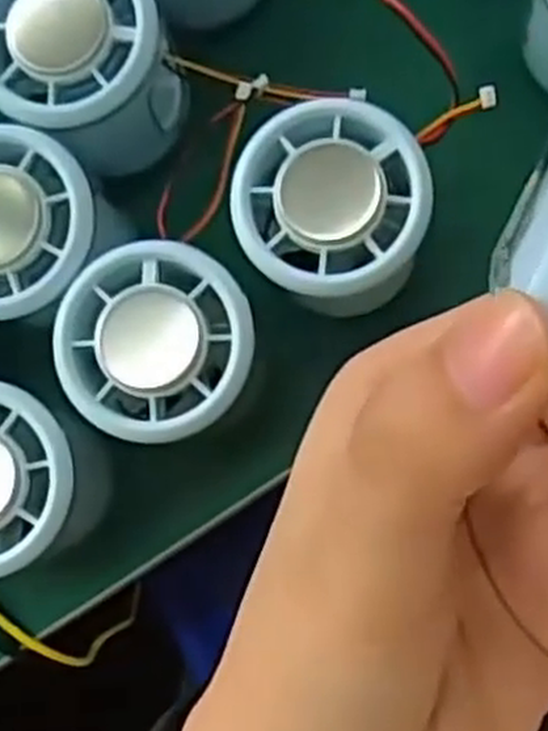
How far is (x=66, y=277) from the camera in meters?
0.28

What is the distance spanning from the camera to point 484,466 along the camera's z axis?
0.13 meters

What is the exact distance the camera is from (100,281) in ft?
0.92

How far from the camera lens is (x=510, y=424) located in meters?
0.12

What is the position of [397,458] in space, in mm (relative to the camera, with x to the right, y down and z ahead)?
(17, 13, 129)

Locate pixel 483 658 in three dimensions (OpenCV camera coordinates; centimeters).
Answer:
(4.0, 5.7, 18.2)

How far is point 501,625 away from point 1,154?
0.21 metres

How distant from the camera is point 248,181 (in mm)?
283

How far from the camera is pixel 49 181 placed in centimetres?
29.1

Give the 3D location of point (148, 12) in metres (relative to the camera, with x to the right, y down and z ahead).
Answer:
(-0.037, -0.103, 0.290)

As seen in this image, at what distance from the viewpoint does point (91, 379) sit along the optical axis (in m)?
0.28

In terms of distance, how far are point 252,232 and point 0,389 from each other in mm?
86

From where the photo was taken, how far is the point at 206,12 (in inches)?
13.22

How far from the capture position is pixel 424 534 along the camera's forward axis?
13.6cm
